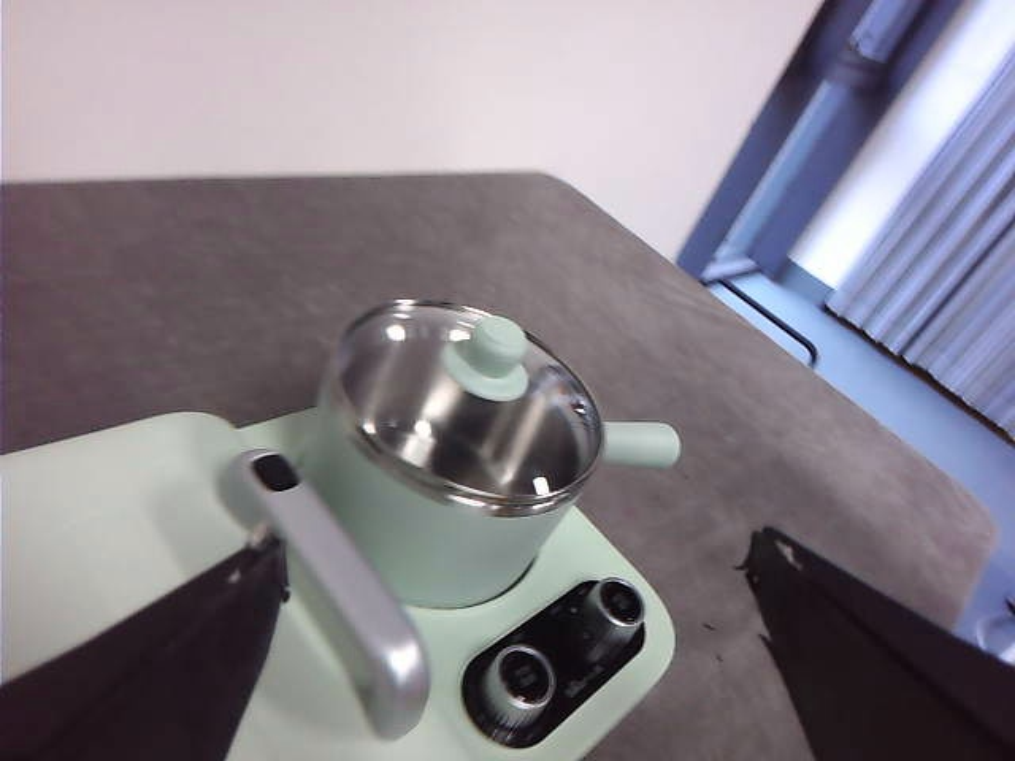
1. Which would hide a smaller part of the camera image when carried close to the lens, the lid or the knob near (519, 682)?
the knob
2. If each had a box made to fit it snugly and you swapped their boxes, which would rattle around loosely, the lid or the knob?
the knob
